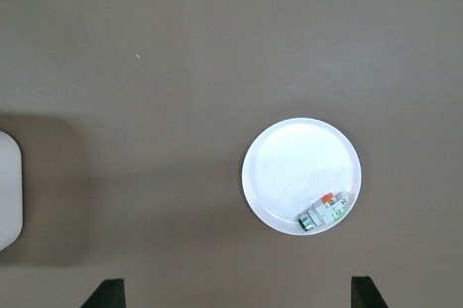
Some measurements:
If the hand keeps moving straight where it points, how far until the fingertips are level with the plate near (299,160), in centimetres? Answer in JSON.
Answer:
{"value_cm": 44.4}
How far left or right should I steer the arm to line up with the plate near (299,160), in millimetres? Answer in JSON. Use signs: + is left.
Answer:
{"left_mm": -72}
